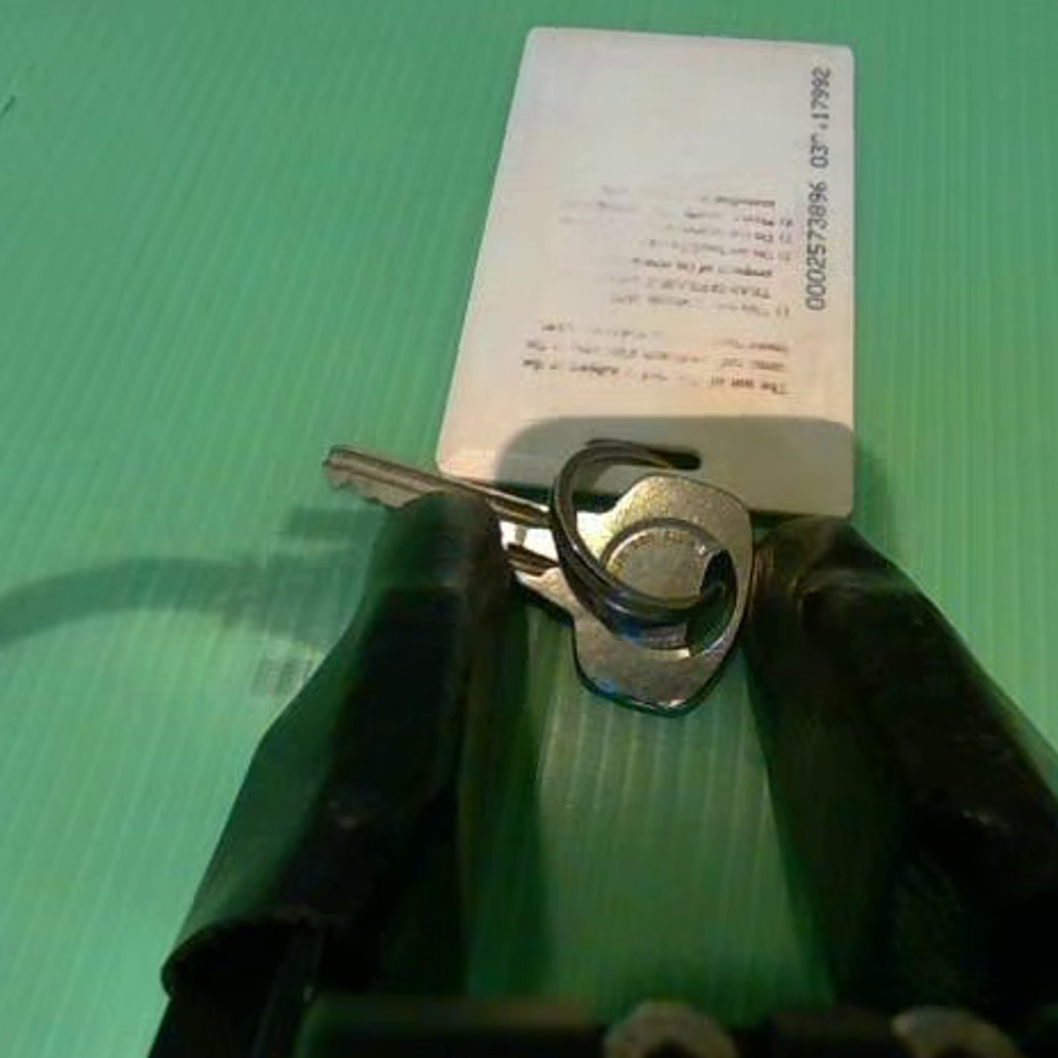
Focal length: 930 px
width of the white card at (671, 263)?
Answer: 50mm
Depth estimate for the white card at (671, 263), please.
Answer: 120mm
What is the distance between the camera and the keys at (639, 582)?
Answer: 101mm
Kindly provide the distance between the white card at (671, 263) and the keys at (639, 582).
Answer: 45mm
